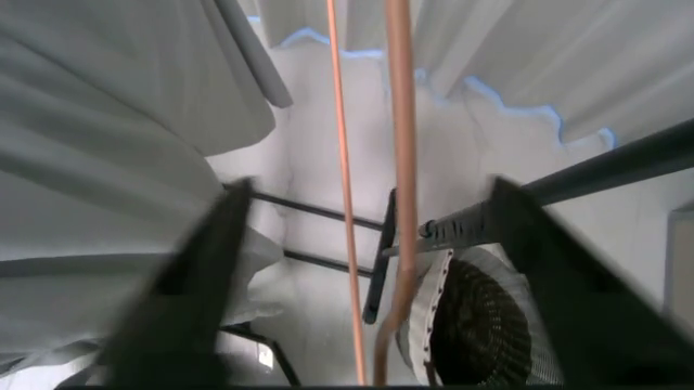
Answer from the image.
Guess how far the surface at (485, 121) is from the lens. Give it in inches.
Around 44.6 inches
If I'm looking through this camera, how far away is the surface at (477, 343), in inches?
Around 36.4 inches
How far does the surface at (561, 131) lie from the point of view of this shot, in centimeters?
Around 115.1 centimeters
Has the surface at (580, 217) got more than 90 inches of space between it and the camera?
Nope
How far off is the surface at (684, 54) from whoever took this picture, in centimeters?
Around 73.2 centimeters
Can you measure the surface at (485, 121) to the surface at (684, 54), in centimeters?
Around 48.5 centimeters
